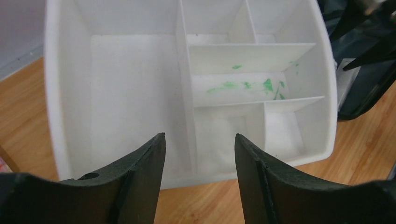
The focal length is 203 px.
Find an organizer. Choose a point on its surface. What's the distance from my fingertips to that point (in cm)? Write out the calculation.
Where the fingertips would meet: at (199, 137), depth ≈ 14.9 cm
Organizer: at (51, 93), depth ≈ 13.3 cm
Ahead = object depth − fingertip depth = 13.3 − 14.9 = -1.6 cm
Right of the fingertips ≈ -9.8 cm
Down from the fingertips ≈ -3.1 cm
Straight-line distance = √(ahead² + right² + down²) = √((-1.6)² + (-9.8)² + (-3.1)²) = 10.4 cm
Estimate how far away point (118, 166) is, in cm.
8.6
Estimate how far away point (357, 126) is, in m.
0.482
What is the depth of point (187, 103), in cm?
18.1
